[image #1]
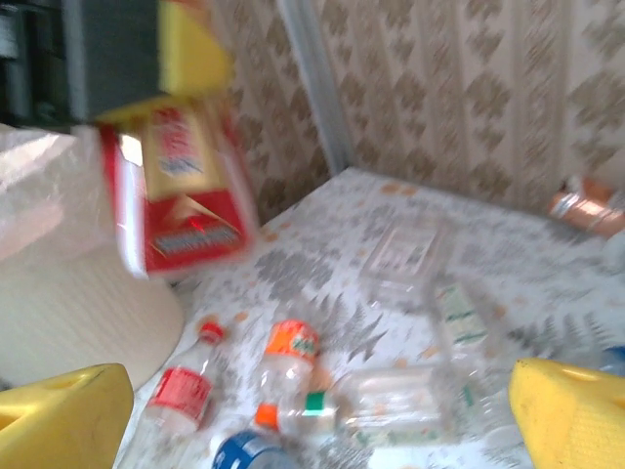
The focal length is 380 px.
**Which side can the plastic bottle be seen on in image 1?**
Left

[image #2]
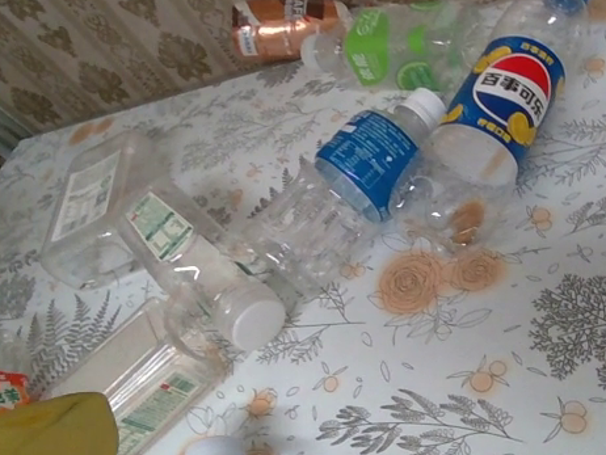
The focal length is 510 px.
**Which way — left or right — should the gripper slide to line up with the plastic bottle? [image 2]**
Right

